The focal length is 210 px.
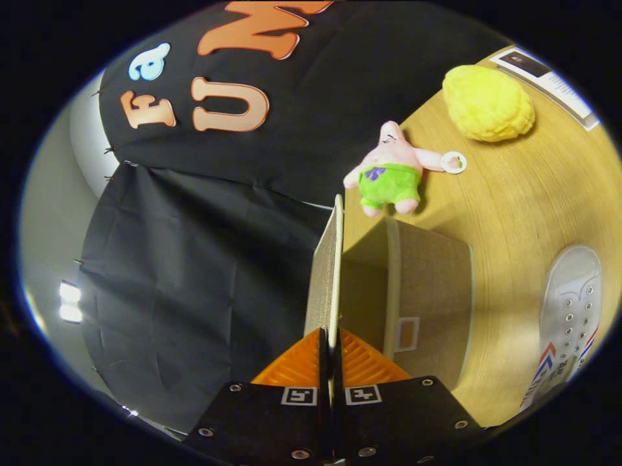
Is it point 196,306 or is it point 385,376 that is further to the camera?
point 196,306

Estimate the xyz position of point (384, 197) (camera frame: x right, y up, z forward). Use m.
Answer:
(0.132, 0.075, 0.365)

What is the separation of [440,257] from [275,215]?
0.816m

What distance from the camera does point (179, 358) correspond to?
2.104ft

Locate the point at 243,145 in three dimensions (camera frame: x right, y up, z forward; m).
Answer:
(-0.278, 0.404, 0.766)

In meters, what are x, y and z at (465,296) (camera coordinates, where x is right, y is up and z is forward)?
(0.194, -0.090, 0.206)

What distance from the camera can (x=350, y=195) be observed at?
2.305 feet

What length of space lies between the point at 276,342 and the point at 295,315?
16.2 cm

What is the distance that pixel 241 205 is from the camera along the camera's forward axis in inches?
36.46

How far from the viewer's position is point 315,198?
1048mm

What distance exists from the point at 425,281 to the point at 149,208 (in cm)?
112.1

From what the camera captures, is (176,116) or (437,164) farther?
(176,116)

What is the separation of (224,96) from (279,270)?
808 millimetres

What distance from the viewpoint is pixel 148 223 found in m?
0.799

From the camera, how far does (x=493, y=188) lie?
0.219m

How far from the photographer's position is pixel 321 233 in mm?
972

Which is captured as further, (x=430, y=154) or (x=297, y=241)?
(x=297, y=241)

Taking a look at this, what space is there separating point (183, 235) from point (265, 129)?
0.610m

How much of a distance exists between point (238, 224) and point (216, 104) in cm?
59.3

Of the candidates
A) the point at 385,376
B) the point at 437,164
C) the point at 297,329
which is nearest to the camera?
the point at 385,376

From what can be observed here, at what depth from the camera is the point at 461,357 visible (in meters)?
0.177

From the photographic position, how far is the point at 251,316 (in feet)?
2.604

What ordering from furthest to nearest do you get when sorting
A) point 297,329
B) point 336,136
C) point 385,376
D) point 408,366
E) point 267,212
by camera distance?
point 267,212
point 297,329
point 336,136
point 408,366
point 385,376
